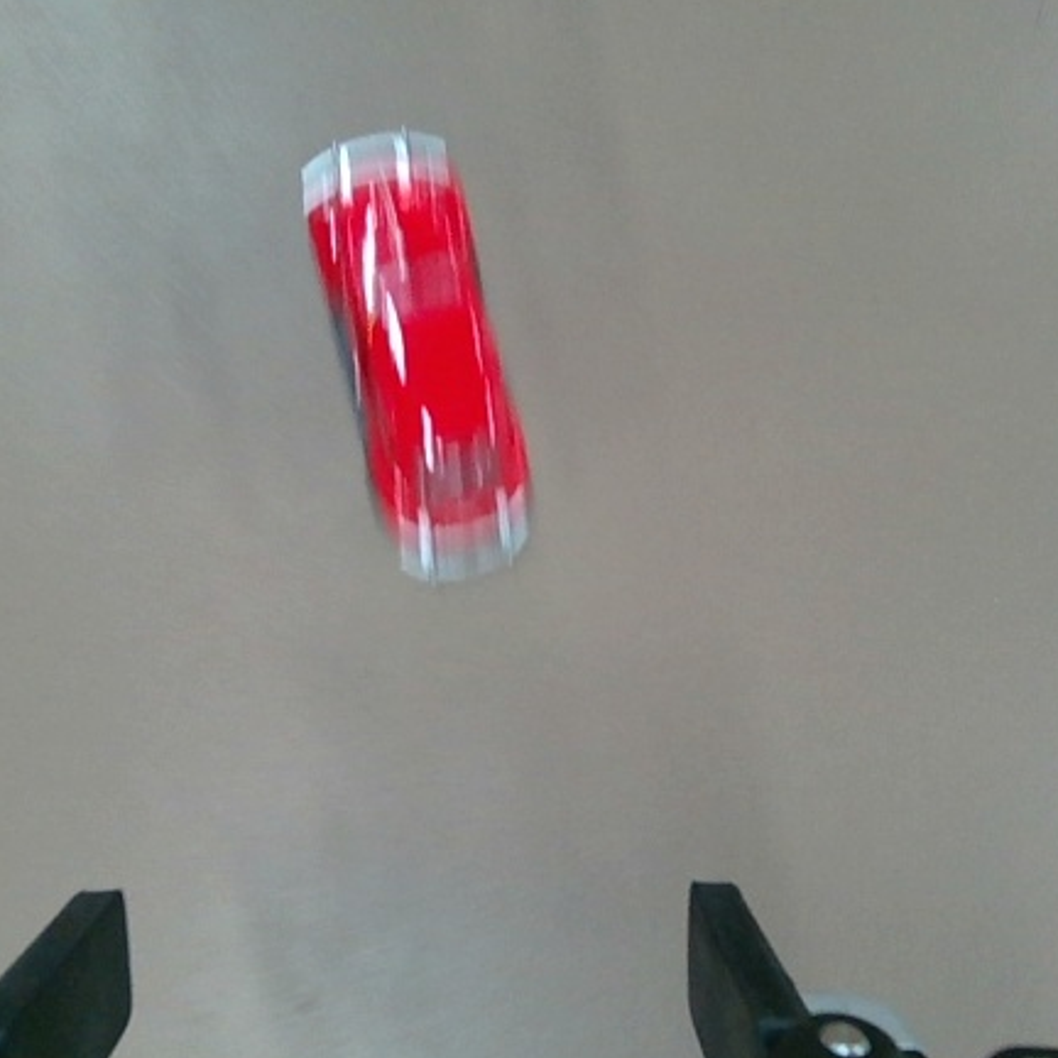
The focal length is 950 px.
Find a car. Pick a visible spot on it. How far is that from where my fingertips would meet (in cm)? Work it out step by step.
Where the fingertips would meet: at (413, 905), depth ≈ 16.4 cm
Car: at (385, 211), depth ≈ 25.5 cm
Forward = object depth - fingertip depth = 25.5 - 16.4 = 9.1 cm
Right of the fingertips ≈ -1.3 cm
Down from the fingertips ≈ -15.3 cm
Straight-line distance = √(forward² + right² + down²) = √(9.1² + (-1.3)² + (-15.3)²) = 17.8 cm
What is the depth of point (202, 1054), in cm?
29.1
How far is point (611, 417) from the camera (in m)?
0.296
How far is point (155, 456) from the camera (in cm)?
27.8
